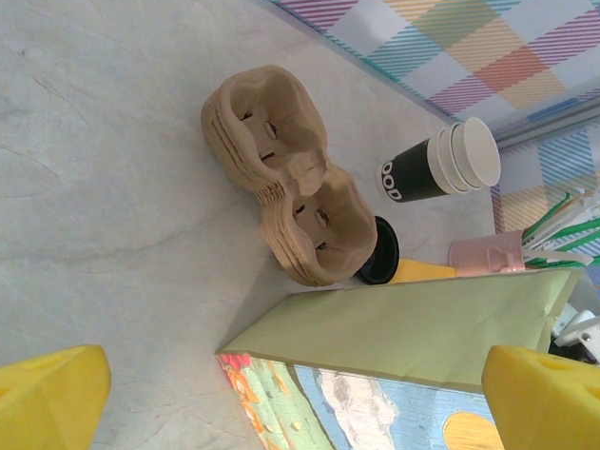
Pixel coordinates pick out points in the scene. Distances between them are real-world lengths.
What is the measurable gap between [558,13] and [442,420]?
61.1 cm

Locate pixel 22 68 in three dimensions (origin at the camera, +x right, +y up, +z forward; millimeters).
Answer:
(-223, 126, 292)

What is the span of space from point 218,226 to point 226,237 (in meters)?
0.014

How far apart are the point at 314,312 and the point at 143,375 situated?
0.150 m

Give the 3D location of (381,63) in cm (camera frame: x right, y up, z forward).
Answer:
(13.7, 27.2, 62.7)

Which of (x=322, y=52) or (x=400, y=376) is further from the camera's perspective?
(x=322, y=52)

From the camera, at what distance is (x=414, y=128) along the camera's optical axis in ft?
2.114

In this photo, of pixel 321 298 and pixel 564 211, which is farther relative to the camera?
pixel 564 211

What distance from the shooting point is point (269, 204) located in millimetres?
353

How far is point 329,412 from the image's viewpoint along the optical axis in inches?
9.46

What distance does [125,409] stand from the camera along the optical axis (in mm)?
290

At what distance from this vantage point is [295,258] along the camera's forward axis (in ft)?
1.121

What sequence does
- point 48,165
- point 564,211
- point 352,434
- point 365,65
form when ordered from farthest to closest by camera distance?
point 365,65 > point 564,211 > point 48,165 > point 352,434

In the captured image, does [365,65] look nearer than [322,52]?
No

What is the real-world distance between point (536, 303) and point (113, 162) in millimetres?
327

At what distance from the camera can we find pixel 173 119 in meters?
0.366

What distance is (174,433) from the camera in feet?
1.011

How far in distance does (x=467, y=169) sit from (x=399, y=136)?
19.3cm

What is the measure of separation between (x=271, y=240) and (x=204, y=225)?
69 mm

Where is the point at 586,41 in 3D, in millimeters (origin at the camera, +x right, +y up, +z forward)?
(445, 286, 584)

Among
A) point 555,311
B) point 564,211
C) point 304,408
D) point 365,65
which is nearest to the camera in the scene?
point 555,311

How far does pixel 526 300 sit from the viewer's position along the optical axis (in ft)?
0.650

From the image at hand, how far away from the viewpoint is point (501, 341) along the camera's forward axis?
17.8 cm
